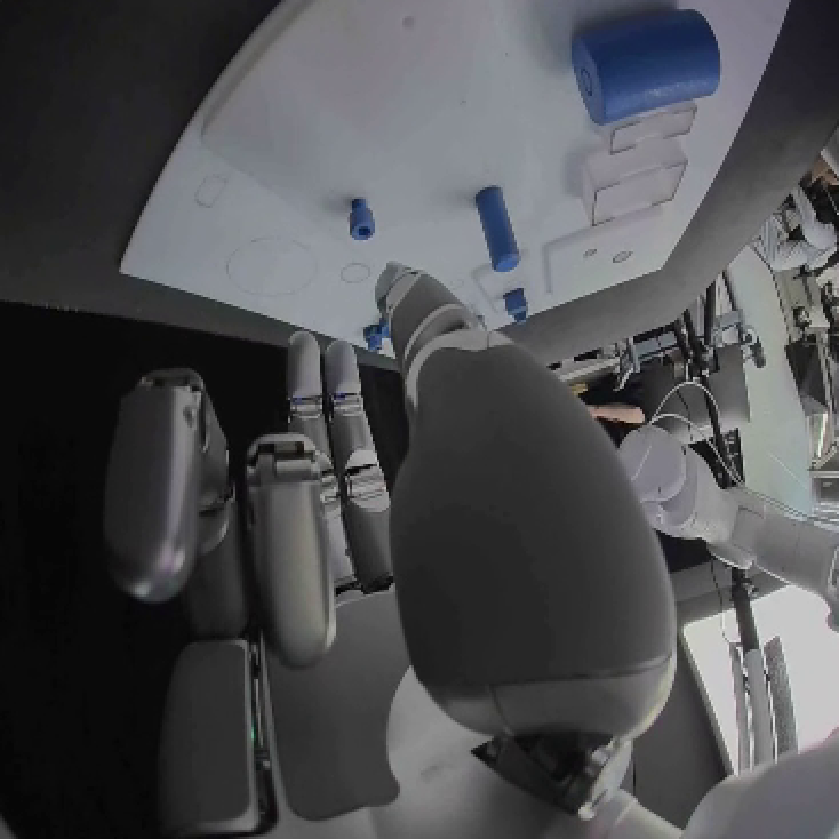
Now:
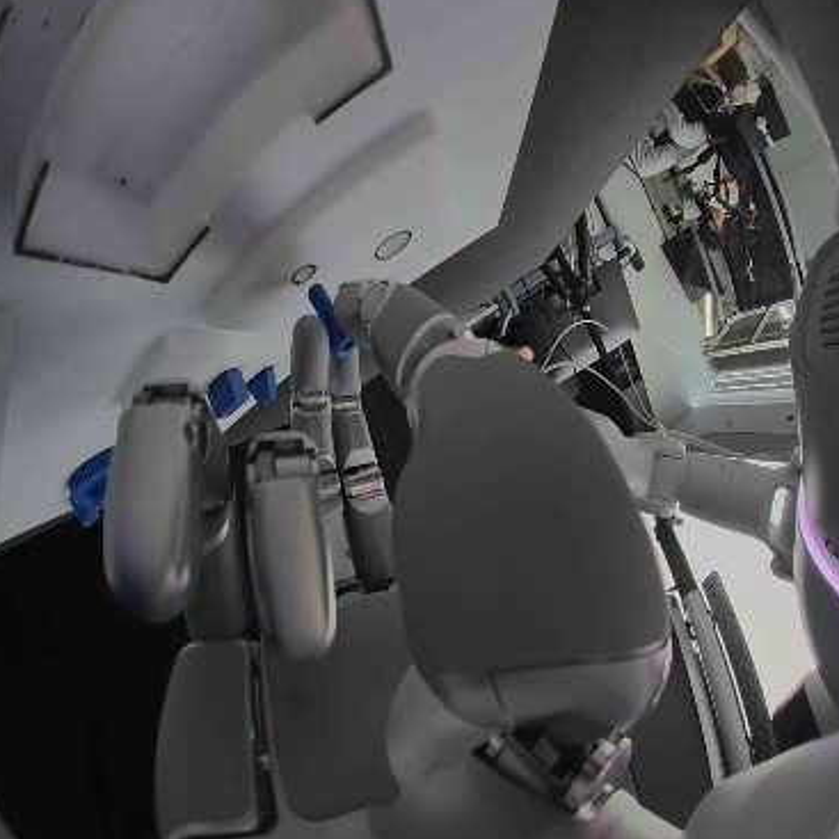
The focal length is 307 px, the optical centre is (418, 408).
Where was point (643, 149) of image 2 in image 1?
[776, 240]
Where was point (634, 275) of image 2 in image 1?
[754, 371]
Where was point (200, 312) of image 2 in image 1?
[544, 245]
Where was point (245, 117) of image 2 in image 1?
[638, 195]
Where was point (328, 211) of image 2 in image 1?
[616, 228]
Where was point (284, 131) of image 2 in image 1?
[640, 202]
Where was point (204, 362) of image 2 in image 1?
[519, 274]
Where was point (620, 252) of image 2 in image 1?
[742, 339]
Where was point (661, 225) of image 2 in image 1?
[787, 325]
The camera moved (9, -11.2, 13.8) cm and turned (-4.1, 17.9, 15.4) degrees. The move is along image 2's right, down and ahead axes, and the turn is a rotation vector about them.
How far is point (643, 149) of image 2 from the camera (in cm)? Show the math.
Match in image 1: (776, 240)
Lens distortion: too large to triangulate
Depth ≈ 154.7 cm
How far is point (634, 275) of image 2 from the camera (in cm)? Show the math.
Match in image 1: (754, 371)
Lens distortion: too large to triangulate
Depth ≈ 229.5 cm
